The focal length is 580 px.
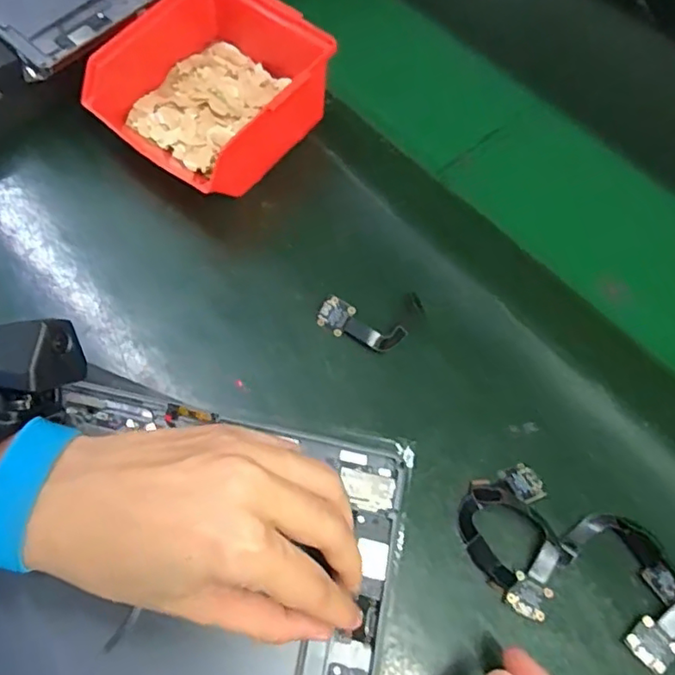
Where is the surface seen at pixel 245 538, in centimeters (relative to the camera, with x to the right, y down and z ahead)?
(-3.4, 7.2, 20.3)

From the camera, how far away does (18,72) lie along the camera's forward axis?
14.57 inches

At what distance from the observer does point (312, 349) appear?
0.365m

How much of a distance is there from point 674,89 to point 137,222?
49.6 cm

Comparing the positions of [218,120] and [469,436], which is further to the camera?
[218,120]

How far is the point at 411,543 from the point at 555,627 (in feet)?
0.265

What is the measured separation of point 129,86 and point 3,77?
8.3 cm

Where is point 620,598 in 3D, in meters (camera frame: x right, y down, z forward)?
(0.145, 0.137, 0.318)

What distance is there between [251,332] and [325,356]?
0.166ft

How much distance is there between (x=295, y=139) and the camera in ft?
1.351

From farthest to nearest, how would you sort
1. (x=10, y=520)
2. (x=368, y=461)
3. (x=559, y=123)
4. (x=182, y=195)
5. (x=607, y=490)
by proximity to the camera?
1. (x=559, y=123)
2. (x=182, y=195)
3. (x=607, y=490)
4. (x=368, y=461)
5. (x=10, y=520)

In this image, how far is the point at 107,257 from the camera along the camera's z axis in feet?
1.250

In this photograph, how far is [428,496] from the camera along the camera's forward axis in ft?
1.092

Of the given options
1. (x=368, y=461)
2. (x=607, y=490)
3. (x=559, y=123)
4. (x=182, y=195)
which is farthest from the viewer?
(x=559, y=123)

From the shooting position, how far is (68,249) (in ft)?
1.238

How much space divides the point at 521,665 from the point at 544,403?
14.6cm

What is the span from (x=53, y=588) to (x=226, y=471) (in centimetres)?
13.5

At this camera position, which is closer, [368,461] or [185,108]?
[368,461]

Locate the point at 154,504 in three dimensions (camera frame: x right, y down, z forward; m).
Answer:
(-0.070, 0.063, 0.212)

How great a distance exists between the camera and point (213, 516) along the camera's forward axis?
0.682 ft

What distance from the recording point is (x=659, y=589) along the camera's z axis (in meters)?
0.319

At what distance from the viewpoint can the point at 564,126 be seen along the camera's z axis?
17.24 inches

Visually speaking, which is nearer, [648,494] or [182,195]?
[648,494]
